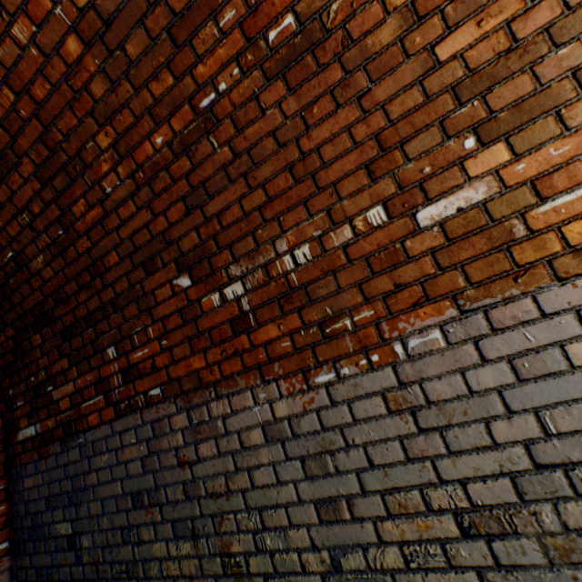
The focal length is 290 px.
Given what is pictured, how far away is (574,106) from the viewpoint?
0.99 m

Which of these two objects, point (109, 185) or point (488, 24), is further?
point (109, 185)

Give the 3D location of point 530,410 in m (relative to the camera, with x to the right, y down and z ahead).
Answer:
(0.82, 0.41, 1.00)

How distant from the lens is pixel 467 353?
1.09m

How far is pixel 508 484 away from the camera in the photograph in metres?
1.01

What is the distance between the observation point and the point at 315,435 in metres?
1.33

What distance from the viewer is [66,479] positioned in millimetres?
2125

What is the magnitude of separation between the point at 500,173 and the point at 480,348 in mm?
652

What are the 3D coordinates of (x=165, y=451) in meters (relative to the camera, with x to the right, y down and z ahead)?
(-0.74, 0.95, 1.72)

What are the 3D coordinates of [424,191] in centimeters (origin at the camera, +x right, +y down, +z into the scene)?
(54, -40, 118)

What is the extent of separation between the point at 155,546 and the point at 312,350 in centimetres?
154

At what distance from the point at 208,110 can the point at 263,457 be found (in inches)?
69.3

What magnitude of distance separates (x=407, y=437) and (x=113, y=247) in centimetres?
197

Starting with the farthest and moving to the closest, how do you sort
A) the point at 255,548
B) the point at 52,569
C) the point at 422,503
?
the point at 52,569, the point at 255,548, the point at 422,503

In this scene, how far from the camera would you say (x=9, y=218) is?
2.05 meters

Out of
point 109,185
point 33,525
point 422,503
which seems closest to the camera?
point 422,503

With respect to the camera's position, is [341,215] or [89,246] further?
[89,246]

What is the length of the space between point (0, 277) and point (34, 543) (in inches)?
81.8

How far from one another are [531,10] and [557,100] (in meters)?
0.34

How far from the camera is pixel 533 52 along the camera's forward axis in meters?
1.03

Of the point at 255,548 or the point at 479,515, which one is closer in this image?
the point at 479,515

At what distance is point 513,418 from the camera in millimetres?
1019

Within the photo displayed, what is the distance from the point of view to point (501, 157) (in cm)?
107
